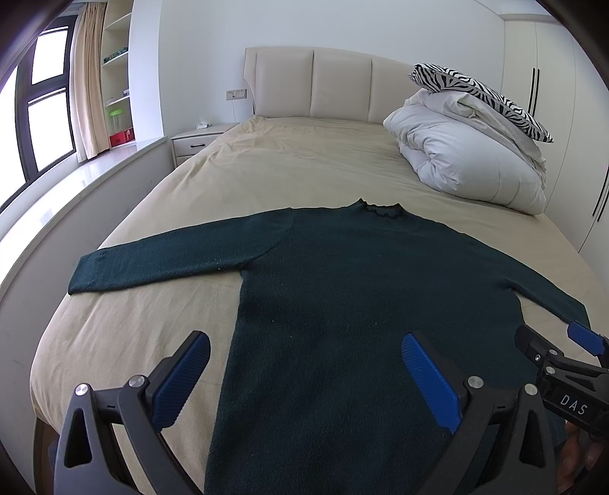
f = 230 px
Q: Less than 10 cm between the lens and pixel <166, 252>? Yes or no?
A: no
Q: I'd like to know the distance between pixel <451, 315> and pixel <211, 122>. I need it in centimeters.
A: 224.2
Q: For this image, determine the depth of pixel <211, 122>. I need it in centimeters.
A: 172.5
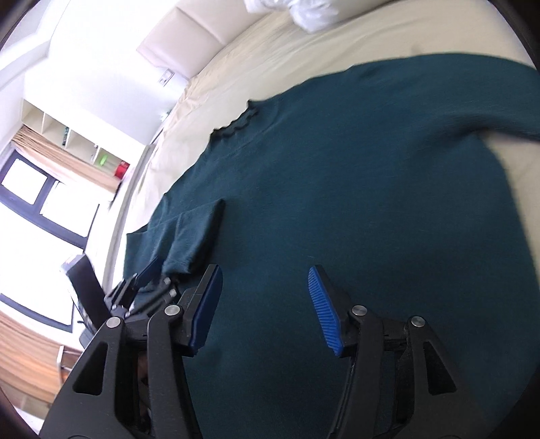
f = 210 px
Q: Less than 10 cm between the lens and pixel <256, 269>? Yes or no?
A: no
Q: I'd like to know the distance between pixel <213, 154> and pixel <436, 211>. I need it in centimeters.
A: 32.8
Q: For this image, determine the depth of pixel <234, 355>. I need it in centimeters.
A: 15.6
